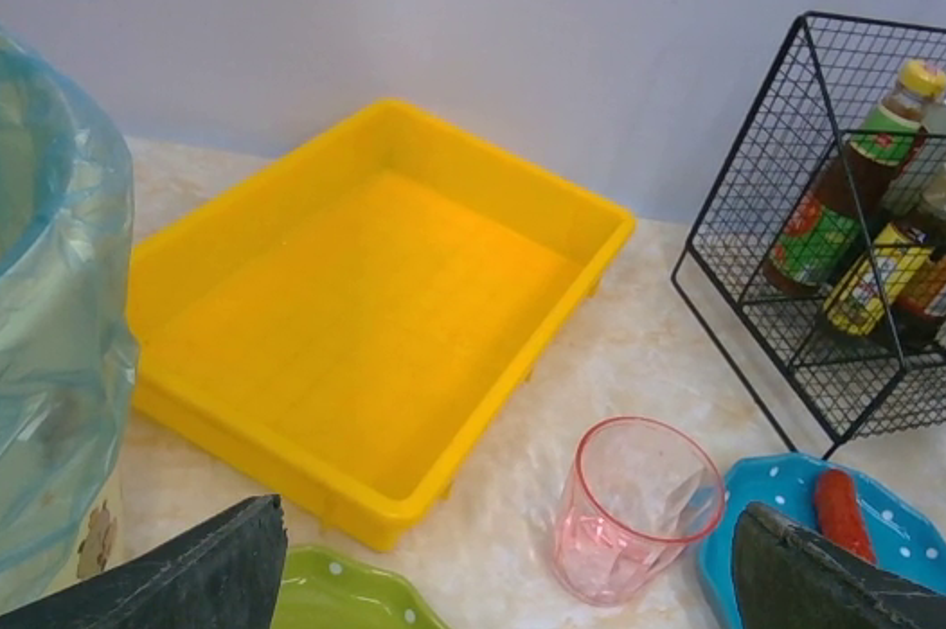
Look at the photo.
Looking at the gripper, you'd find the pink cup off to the right in this shot.
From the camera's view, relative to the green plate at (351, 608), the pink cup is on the right.
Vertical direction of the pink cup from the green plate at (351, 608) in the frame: up
